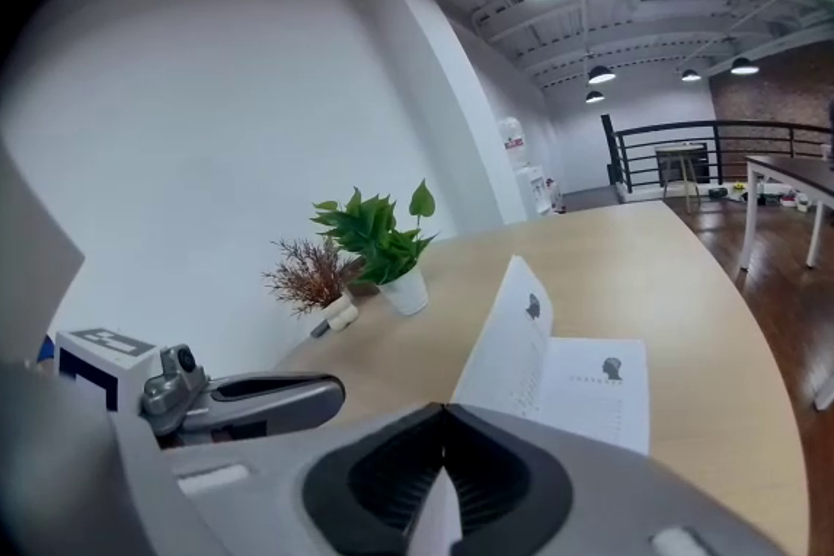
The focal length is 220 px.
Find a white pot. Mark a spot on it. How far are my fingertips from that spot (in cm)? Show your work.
Where the fingertips would meet: pixel (433, 396), depth: about 10.7 cm
White pot: pixel (406, 293), depth: about 45.5 cm
Forward = object depth - fingertip depth = 45.5 - 10.7 = 34.8 cm
Right of the fingertips: about -7.8 cm
Down from the fingertips: about -5.4 cm
Straight-line distance = sqrt(forward^2 + right^2 + down^2) = sqrt(34.8^2 + (-7.8)^2 + (-5.4)^2) = 36.1 cm
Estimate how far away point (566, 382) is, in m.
0.200
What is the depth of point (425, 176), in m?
1.150
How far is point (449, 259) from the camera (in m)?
0.701
